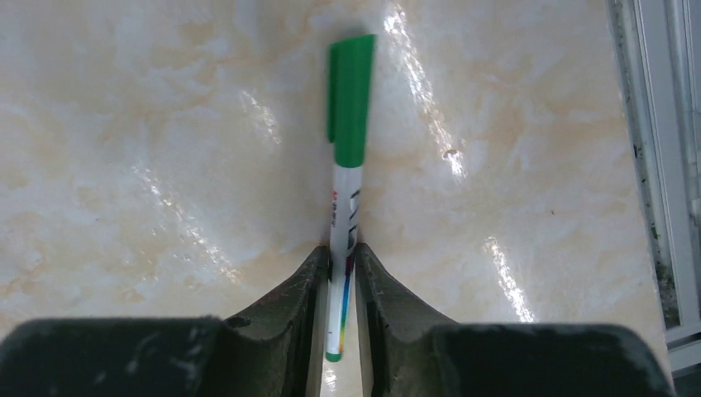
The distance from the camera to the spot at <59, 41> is 112 millimeters.
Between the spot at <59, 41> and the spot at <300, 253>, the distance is 109 millimeters.
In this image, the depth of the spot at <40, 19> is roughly 109 millimeters.
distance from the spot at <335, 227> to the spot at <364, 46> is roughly 67 millimeters
